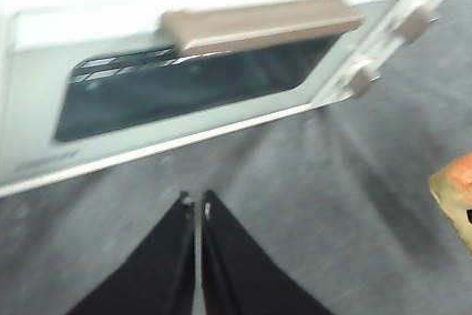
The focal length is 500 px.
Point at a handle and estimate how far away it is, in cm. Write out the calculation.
Location: (268, 24)
Opposite edges: (259, 5), (264, 46)
Size in the image = √((264 - 259)² + (46 - 5)²) = 41 px
True size ≈ 2.4 cm
Depth = focal length · true size / size in the image = 500 · 2.4 / 41 = 29.3 cm
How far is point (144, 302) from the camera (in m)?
0.074
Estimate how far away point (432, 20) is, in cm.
40.4
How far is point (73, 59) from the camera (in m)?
0.261
